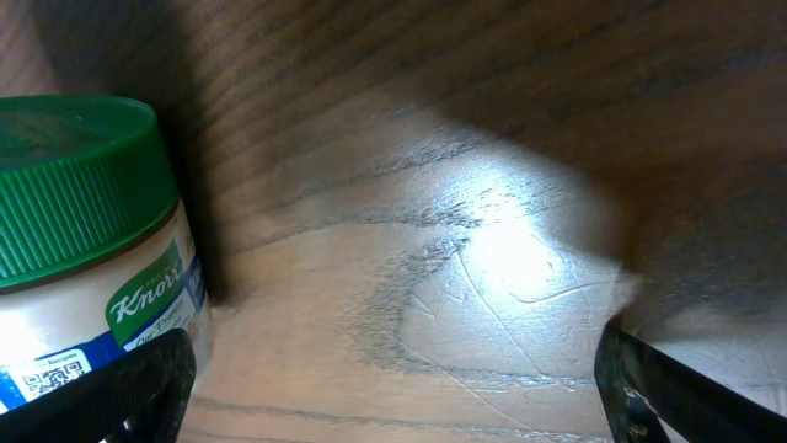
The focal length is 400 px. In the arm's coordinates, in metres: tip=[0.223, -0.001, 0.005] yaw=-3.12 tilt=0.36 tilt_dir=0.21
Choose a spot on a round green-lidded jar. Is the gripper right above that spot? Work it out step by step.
Round green-lidded jar: at (102, 284)
Going straight down, the gripper lands at: (416, 309)
Gap right in the image ≈ -0.059 m
Gap up in the image ≈ 0.023 m
Image right, in the arm's axes = (cos(yaw), sin(yaw)) = (cos(-3.12), sin(-3.12)) = (-1.000, -0.022)
Image up, in the arm's axes = (-sin(yaw), cos(yaw)) = (0.022, -1.000)
Move = gap right × image right + gap up × image up = -0.059 × (-1.000, -0.022) + 0.023 × (0.022, -1.000) = (0.060, -0.022) m
New position = tip + move = (0.223, -0.001) + (0.060, -0.022) = (0.283, -0.023) m
Distance to move = √(0.060² + (-0.022)²) = 0.064 m
Lined up (within 0.02 m)? 0.064 ≥ 0.02, so no
